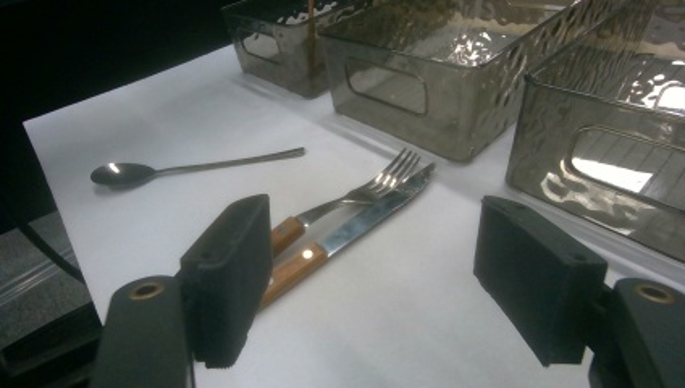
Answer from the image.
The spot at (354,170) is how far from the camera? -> Approx. 10.9 in.
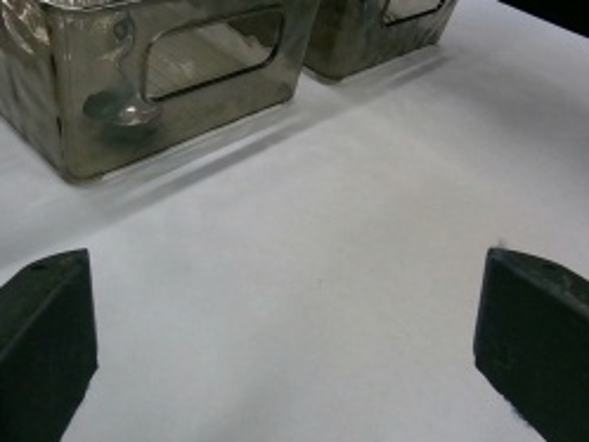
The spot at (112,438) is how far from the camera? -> Approx. 5.6 in.
